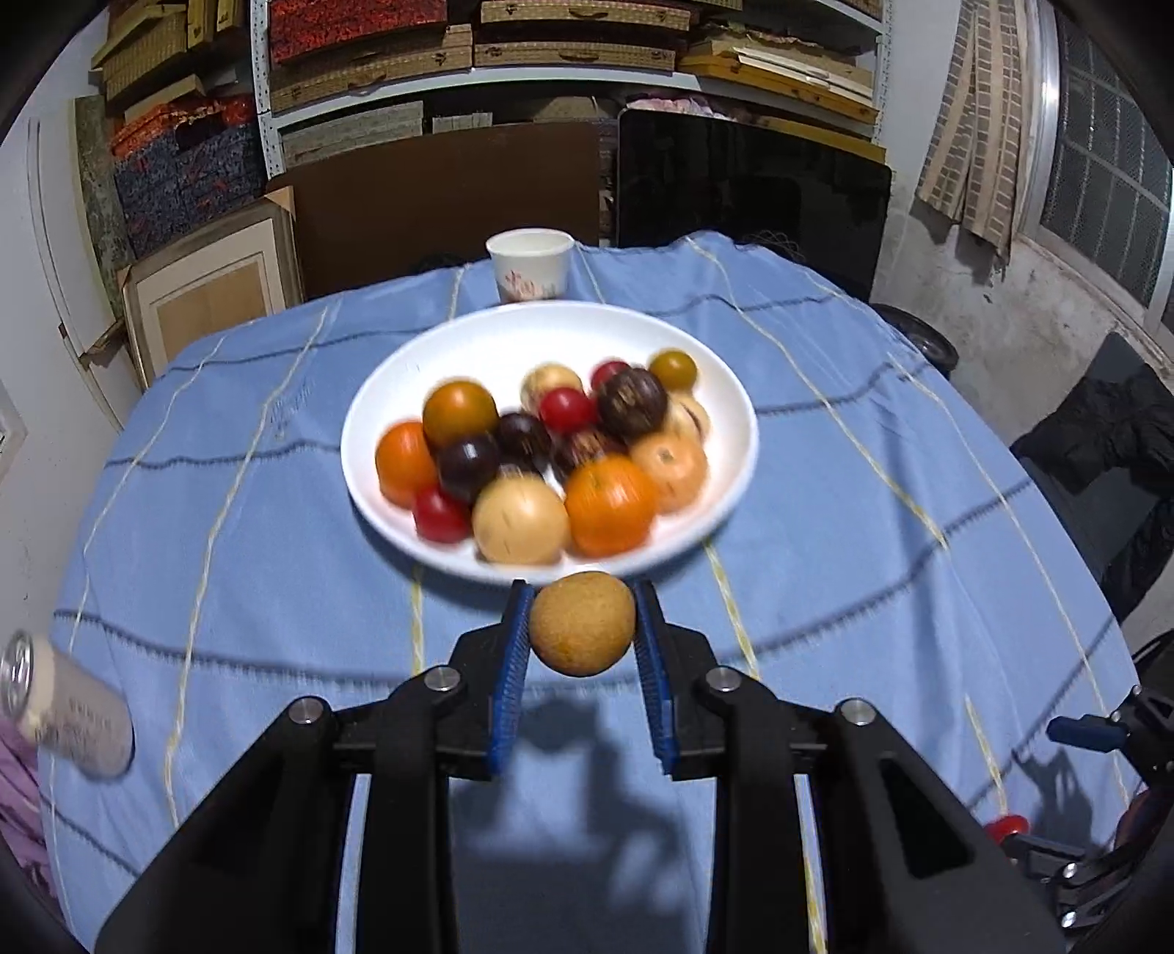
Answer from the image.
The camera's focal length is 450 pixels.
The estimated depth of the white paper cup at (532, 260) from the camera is 32.2 centimeters.
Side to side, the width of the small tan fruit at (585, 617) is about 2.6 centimeters.
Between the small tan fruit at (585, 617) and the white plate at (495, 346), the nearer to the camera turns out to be the small tan fruit.
